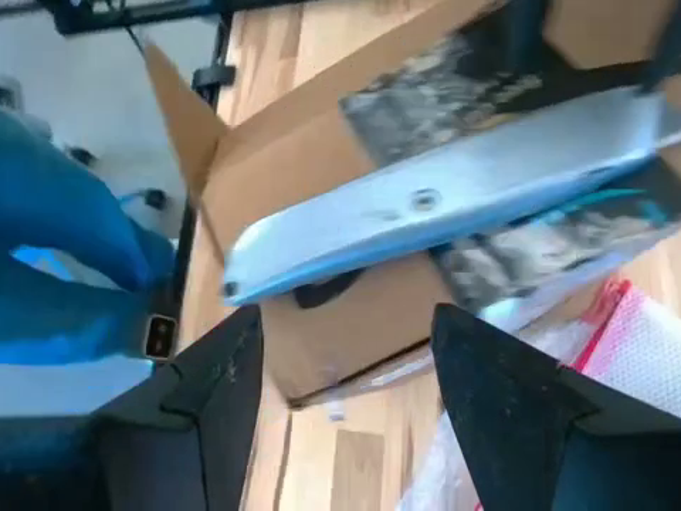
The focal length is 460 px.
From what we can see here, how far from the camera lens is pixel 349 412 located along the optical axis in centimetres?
42.3

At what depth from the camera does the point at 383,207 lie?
15.0cm

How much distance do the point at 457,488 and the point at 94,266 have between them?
91.4 centimetres

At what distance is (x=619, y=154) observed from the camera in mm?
142

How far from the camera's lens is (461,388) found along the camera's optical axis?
0.312 feet

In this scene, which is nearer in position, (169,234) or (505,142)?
(505,142)

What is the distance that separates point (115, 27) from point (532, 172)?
685 mm

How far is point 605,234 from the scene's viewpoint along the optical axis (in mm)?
144

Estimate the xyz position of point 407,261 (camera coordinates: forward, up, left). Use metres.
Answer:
(0.166, -0.002, -0.024)

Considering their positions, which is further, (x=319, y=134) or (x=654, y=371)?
(x=654, y=371)

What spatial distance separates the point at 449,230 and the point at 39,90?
211.1cm

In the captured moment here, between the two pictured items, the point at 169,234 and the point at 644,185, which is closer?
the point at 644,185

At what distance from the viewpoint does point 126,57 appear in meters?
1.661

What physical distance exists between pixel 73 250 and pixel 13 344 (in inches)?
8.47

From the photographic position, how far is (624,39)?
162 mm

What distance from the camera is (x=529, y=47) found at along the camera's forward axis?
0.494ft

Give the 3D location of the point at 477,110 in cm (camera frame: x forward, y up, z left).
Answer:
(16.5, 5.2, -4.8)

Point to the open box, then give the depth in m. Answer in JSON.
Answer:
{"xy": [393, 315], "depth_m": 0.164}
